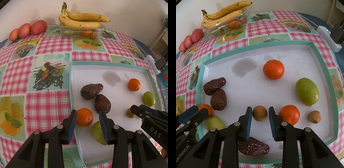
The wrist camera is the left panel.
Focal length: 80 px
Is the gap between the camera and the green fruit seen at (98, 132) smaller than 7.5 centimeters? No
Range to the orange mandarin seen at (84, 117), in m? About 0.129 meters
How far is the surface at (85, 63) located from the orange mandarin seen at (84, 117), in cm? About 12.5 centimeters
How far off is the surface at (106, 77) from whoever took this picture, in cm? About 20.8 centimeters
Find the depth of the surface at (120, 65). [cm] About 21.3 centimeters
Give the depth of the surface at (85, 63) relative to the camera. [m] About 0.191 meters
